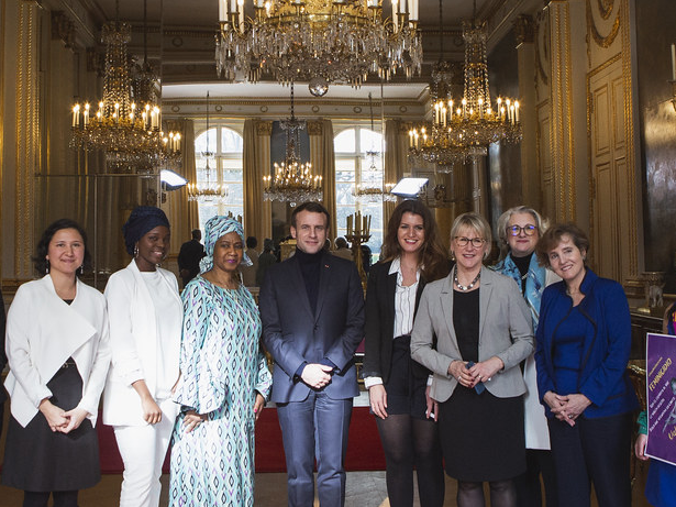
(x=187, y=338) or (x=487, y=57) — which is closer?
(x=187, y=338)

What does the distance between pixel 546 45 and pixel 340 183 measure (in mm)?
9348

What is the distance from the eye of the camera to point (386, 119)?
19563 millimetres

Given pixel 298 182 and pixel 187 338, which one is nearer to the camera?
pixel 187 338

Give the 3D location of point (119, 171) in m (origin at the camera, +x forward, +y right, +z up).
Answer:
(11.31, -3.00, 1.13)

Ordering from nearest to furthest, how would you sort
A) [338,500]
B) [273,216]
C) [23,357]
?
[23,357]
[338,500]
[273,216]

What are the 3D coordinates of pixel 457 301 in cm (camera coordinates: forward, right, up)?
(354, 50, -20)

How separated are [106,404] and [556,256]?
1.92 metres

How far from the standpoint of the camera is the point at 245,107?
64.4ft

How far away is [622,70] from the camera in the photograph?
8.97 metres

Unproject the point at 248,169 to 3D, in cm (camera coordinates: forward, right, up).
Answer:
(1952, -209, 195)

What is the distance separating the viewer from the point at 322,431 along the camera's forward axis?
3.71m

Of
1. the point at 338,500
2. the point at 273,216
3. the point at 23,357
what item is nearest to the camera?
the point at 23,357

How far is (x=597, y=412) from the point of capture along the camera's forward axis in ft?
10.9

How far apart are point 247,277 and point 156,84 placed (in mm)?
4046

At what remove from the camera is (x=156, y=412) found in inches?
131

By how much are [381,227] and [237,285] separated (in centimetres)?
1699

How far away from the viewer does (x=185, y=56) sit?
49.6ft

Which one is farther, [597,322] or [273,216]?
[273,216]

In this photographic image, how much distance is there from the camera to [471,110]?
31.3 feet

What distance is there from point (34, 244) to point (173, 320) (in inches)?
269

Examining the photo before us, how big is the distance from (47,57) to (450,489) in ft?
28.7

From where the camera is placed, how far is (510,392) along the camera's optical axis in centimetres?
347
